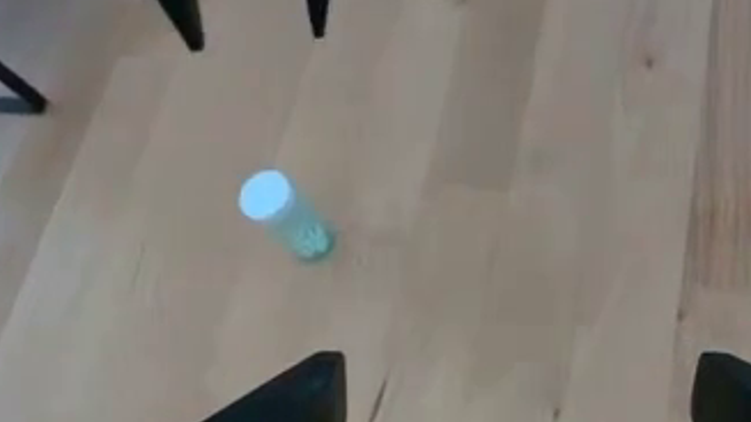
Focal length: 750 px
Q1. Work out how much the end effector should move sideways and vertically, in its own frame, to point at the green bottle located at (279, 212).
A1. left: 3.6 inches, then down: 1.6 inches

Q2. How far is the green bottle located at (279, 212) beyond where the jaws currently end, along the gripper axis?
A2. about 9.6 inches

